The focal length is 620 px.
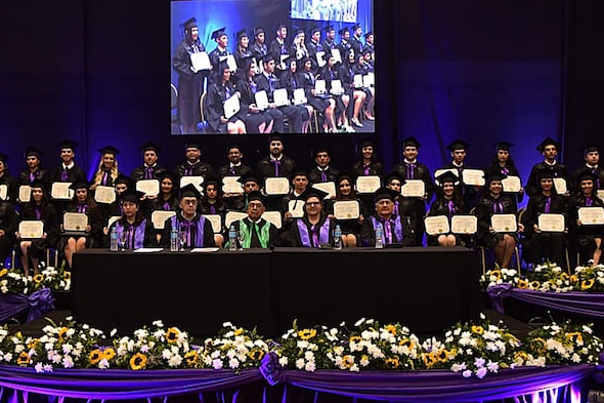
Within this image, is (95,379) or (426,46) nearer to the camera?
(95,379)

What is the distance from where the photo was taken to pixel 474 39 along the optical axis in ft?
34.4

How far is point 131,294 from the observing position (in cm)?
475

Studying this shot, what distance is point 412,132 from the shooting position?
1041 cm

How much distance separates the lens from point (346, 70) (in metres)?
9.42

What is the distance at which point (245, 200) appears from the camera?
831 centimetres

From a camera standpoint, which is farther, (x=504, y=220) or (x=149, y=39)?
(x=149, y=39)

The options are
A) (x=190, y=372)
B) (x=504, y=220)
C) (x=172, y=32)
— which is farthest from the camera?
(x=172, y=32)

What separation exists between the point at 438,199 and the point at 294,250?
4.10m

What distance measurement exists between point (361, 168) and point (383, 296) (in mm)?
4424

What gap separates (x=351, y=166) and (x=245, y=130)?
5.84 ft

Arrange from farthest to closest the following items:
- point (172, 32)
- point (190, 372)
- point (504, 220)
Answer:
1. point (172, 32)
2. point (504, 220)
3. point (190, 372)

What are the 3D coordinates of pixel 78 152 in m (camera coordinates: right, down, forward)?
(-3.80, -0.83, 10.26)

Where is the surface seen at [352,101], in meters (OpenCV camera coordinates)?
(0.77, -1.54, 9.49)

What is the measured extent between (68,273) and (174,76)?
3923 mm

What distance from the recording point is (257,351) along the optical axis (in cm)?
424

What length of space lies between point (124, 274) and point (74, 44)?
268 inches

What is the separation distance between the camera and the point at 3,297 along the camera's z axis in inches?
250

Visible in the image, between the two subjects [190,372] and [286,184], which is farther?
[286,184]

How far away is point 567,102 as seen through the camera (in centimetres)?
1047

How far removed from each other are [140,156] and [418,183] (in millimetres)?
4710

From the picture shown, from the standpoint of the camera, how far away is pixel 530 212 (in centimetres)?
865

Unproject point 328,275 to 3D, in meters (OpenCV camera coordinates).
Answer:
(0.20, 0.57, 4.79)
